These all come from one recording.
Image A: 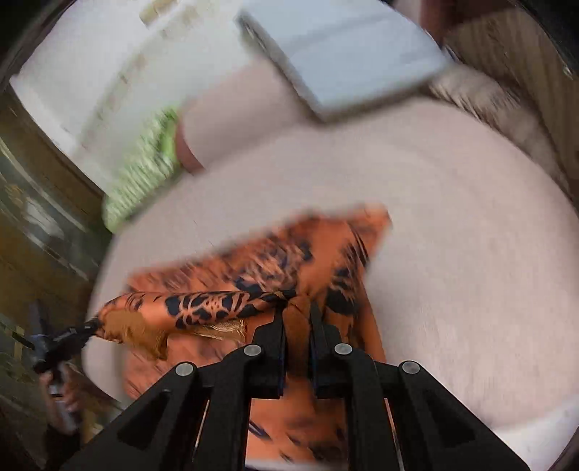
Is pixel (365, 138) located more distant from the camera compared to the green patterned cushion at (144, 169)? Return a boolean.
false

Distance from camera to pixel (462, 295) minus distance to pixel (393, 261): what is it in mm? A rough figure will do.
roughly -60 millimetres

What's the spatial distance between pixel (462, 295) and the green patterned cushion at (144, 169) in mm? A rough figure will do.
roughly 933 millimetres

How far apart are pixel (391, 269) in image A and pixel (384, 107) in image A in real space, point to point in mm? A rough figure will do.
roughly 378 millimetres

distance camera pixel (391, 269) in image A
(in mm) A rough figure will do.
roughly 222 millimetres

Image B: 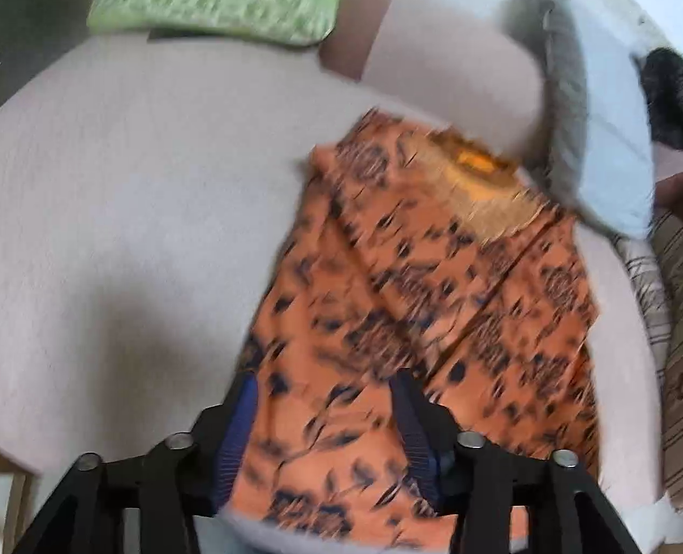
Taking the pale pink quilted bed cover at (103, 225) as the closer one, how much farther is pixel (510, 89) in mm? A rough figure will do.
roughly 292 millimetres

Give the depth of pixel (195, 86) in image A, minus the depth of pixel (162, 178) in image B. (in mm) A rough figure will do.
444 millimetres

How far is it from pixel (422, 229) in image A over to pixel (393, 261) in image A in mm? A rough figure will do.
roughly 53 millimetres

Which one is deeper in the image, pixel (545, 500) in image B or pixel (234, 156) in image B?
pixel (234, 156) in image B

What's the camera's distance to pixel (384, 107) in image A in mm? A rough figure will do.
roughly 390 millimetres

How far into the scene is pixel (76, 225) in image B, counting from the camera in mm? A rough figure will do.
roughly 234 millimetres

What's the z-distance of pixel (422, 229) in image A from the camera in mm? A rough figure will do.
roughly 226 millimetres

